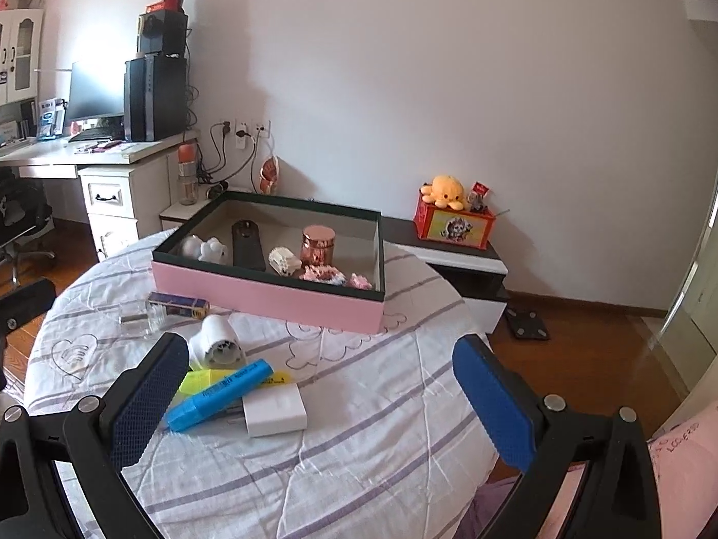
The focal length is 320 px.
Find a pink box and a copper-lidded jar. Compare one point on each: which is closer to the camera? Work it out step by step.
Pink box: pixel (257, 293), depth ≈ 34.4 cm
Copper-lidded jar: pixel (319, 239), depth ≈ 41.8 cm
Comparison: 34.4 < 41.8
Answer: pink box
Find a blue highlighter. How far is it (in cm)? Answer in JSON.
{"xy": [200, 406], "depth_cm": 21.8}
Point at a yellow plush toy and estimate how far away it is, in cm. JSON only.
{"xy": [445, 193], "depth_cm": 120.6}
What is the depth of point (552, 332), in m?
1.375
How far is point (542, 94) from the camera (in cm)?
109.9
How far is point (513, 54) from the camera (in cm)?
104.8
